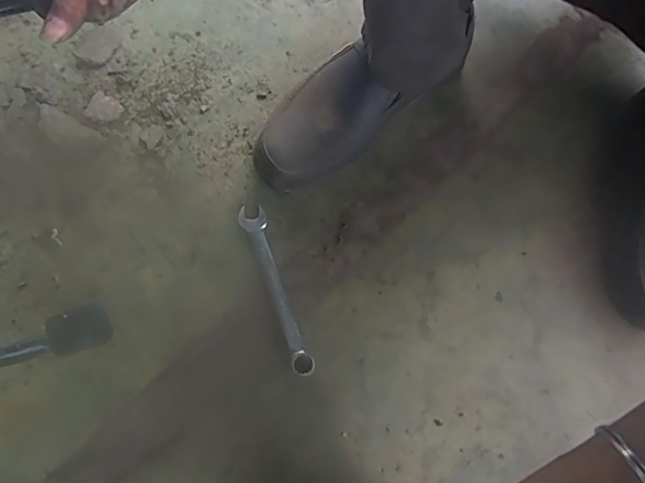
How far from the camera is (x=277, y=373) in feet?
1.391

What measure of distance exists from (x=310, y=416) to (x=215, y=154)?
27.5cm

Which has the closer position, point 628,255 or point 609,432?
point 609,432

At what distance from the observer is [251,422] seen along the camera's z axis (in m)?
0.415

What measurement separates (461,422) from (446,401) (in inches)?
0.84

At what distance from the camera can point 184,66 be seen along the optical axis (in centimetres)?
51.8

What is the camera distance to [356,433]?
42.2cm

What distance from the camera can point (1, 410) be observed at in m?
0.405

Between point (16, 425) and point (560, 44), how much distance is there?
0.684m

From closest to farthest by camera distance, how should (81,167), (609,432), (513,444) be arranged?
(609,432), (513,444), (81,167)

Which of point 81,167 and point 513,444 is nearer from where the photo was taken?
point 513,444

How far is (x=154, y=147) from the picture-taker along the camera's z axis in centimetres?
48.5

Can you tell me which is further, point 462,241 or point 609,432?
point 462,241

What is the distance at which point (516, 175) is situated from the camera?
0.505 metres

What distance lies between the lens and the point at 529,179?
50.3 centimetres

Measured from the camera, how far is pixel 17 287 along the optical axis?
43.3 cm

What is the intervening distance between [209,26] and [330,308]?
34.7 centimetres

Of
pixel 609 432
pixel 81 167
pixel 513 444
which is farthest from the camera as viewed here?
pixel 81 167

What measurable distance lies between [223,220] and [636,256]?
0.388 metres

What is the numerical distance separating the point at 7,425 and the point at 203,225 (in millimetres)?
249

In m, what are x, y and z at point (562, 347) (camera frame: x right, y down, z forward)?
(0.220, 0.098, 0.460)

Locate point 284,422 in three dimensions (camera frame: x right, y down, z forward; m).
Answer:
(-0.034, 0.159, 0.417)

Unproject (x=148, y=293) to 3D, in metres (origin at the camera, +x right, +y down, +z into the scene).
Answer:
(-0.165, 0.049, 0.442)
